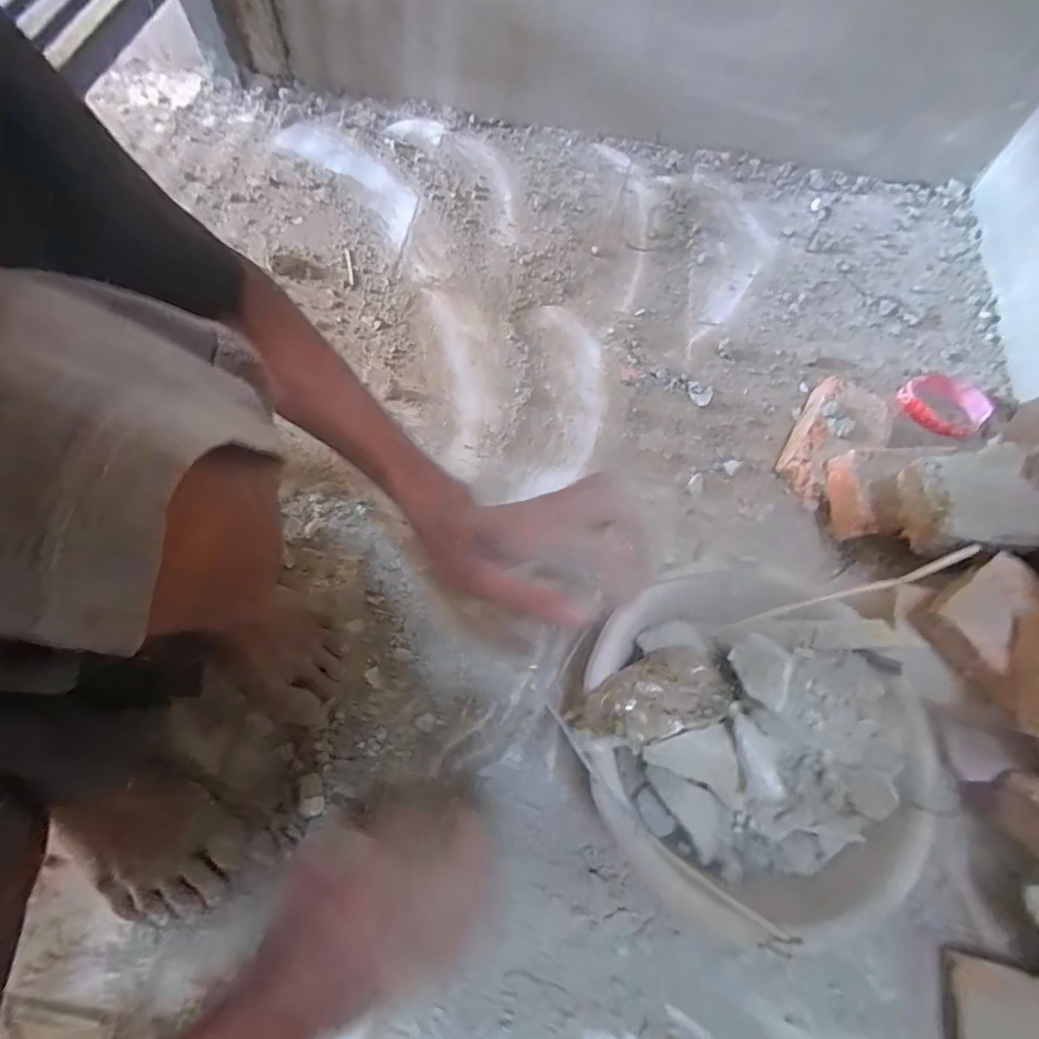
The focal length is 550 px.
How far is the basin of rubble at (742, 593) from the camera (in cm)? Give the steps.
Opposite edges: (745, 567), (745, 947)
Physical size ~ 26.8 cm
Size in pixels = 947 - 567 = 380 px
Distance = focal length * physical size / size in pixels = 550 * 26.8 / 380 = 38.8 cm
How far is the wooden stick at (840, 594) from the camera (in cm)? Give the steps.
Opposite edges: (733, 628), (982, 548)
Physical size ~ 19.9 cm
Size in pixels = sqrt((982 - 733)**2 + (628 - 548)**2) = 262 px
Distance = focal length * physical size / size in pixels = 550 * 19.9 / 262 = 41.8 cm
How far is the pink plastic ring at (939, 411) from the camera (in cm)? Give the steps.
Opposite edges: (898, 388), (988, 424)
Physical size ~ 12.0 cm
Size in pixels = sqrt((988 - 898)**2 + (424 - 388)**2) = 97 px
Distance = focal length * physical size / size in pixels = 550 * 12.0 / 97 = 68.0 cm
